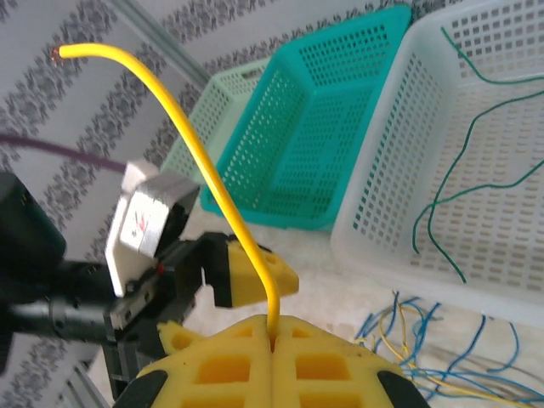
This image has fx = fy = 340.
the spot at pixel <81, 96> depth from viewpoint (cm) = 69.1
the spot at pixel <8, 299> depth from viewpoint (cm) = 20.5
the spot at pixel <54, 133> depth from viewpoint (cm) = 66.5
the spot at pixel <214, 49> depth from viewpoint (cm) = 76.6
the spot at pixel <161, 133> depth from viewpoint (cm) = 82.4
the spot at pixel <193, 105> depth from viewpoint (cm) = 87.8
